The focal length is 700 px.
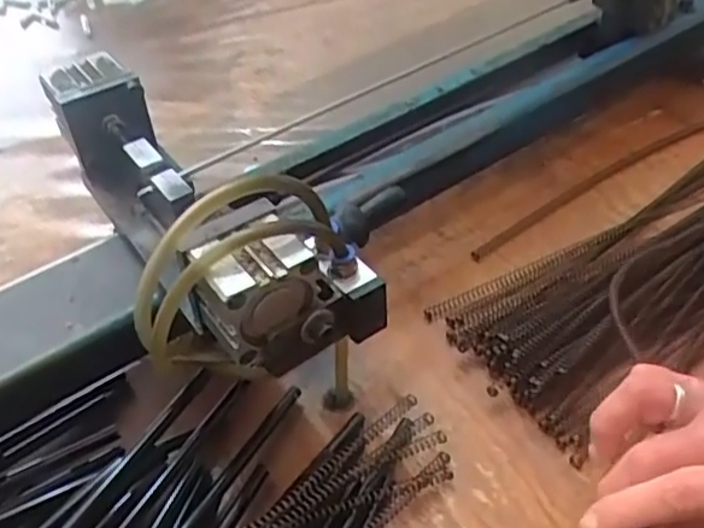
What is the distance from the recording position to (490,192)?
23.32 inches

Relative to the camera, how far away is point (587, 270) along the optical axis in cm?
52.0

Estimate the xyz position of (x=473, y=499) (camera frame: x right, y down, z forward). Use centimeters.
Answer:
(7.2, 13.9, 41.6)

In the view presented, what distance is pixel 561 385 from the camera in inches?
17.52

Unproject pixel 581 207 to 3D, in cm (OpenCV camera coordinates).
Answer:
(19.2, -4.7, 58.8)

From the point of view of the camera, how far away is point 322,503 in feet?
1.264

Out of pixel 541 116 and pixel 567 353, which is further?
pixel 541 116

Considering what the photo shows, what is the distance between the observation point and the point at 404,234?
1.914 feet

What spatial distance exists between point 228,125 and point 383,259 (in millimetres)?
237

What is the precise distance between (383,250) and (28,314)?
0.890ft

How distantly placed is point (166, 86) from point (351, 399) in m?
0.449

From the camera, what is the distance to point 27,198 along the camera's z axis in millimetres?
635

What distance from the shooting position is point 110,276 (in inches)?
17.48

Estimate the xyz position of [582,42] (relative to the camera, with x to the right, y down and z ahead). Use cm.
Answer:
(20.1, -19.3, 61.2)

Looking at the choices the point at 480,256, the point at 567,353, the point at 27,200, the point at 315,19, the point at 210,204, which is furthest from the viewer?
the point at 315,19

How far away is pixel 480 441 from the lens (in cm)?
44.2

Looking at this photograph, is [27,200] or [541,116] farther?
[27,200]

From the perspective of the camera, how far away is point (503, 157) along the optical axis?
0.582 metres

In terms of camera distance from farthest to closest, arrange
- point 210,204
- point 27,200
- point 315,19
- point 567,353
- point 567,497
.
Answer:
point 315,19 > point 27,200 > point 567,353 > point 567,497 > point 210,204

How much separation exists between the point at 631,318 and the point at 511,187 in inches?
6.57

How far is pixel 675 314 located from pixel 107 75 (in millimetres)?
419

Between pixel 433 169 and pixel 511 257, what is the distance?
10.0 cm

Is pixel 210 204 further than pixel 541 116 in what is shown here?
No
